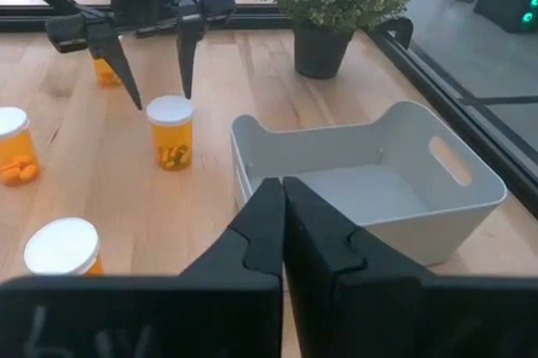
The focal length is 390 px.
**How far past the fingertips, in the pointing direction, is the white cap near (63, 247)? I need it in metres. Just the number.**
0.116

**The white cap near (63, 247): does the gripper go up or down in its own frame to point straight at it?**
down

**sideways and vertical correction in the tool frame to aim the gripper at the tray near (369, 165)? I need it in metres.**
0.132 right and 0.116 down

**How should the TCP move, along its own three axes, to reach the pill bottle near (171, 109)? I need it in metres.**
0.074 left, 0.050 down and 0.271 forward

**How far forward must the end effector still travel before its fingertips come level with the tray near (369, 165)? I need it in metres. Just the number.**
0.288

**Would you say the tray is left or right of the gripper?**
right

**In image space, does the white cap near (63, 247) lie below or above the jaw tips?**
below

